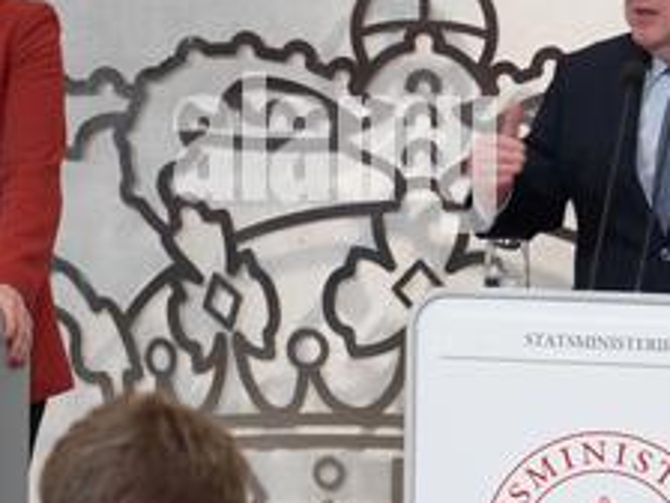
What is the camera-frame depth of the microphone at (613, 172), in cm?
769.7
